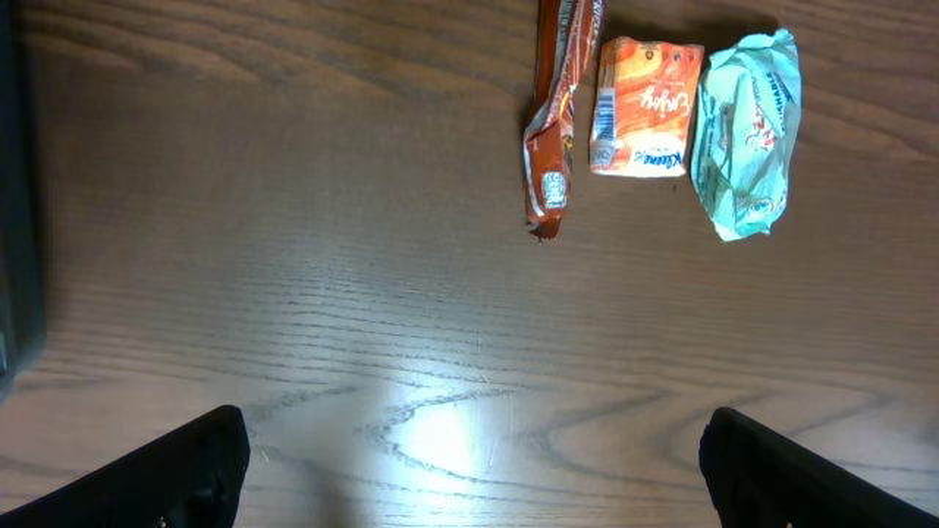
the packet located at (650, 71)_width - 5.4 cm
